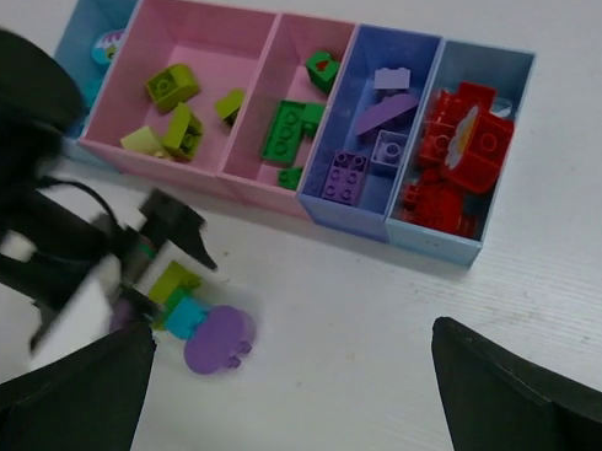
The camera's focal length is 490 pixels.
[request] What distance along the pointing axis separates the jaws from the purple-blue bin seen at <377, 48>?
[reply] 348 millimeters
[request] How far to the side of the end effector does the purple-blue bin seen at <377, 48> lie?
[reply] 69 millimeters right
